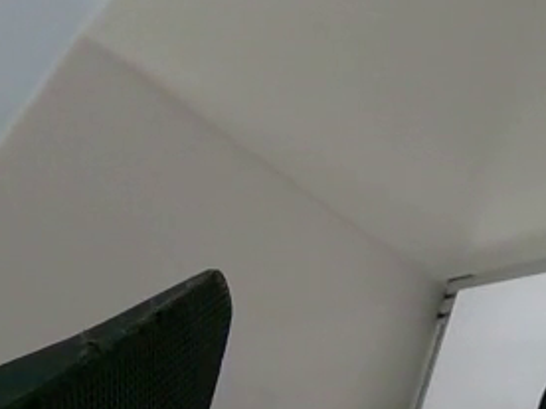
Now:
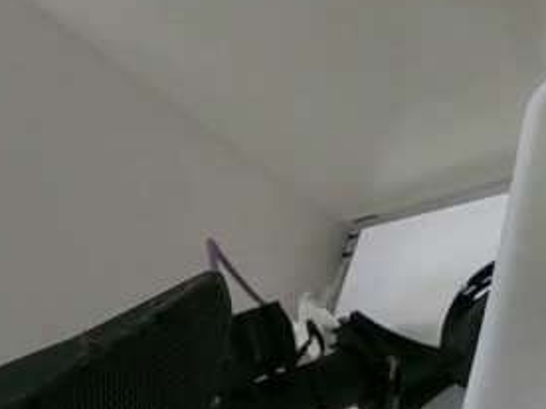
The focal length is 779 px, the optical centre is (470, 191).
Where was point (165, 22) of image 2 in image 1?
[267, 89]
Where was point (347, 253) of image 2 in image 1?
[442, 314]
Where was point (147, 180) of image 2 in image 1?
[247, 244]
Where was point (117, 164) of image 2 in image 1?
[219, 229]
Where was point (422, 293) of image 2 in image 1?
[523, 363]
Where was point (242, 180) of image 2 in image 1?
[339, 241]
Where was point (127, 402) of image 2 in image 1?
on the gripper
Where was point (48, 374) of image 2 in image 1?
on the gripper
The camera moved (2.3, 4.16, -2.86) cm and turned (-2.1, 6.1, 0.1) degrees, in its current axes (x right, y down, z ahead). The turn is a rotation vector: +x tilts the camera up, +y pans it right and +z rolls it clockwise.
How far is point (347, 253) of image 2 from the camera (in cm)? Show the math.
Same point in image 1: (442, 314)
Lens distortion: small
Corrected for the turn = (442, 314) rotated by (2.1, -6.1, -0.1) degrees = (359, 286)
Disparity in y = 286 - 253 = 33 px
Pixels from centre = 286 - 191 = 95 px
Depth = (focal length × move down - pixels from centre × move ahead) / disparity = (779 × 4.16 - 95 × (-2.86)) / 33 = (3240.64 - (-271.7)) / 33 = 3512.34 / 33 = 106.4 cm
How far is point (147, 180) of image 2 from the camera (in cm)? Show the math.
Same point in image 1: (247, 244)
Lens distortion: small
Corrected for the turn = (247, 244) rotated by (2.1, -6.1, -0.1) degrees = (155, 217)
Disparity in y = 217 - 180 = 37 px
Pixels from centre = 217 - 191 = 26 px
Depth = (focal length × move down - pixels from centre × move ahead) / disparity = (779 × 4.16 - 26 × (-2.86)) / 37 = (3240.64 - (-74.36)) / 37 = 3315 / 37 = 89.6 cm
